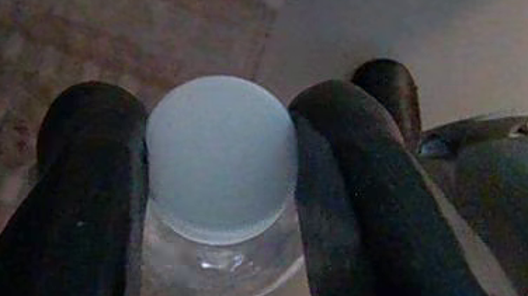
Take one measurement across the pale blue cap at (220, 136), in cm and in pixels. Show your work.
True size ≈ 2.8 cm
Edge pixels: (217, 75), (227, 243)
Size in the image = √((227 − 217)² + (243 − 75)²) = 168 px
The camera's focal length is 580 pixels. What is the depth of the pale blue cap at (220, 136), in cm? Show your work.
Depth = focal length × true size ÷ size in the image = 580 × 2.8 ÷ 168 = 9.7 cm
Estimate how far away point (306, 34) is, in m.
0.653
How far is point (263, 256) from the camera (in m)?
0.107
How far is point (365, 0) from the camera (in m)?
0.634
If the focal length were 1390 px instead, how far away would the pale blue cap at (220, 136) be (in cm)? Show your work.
Depth = focal length × true size ÷ size in the image = 1390 × 2.8 ÷ 168 = 23.2 cm
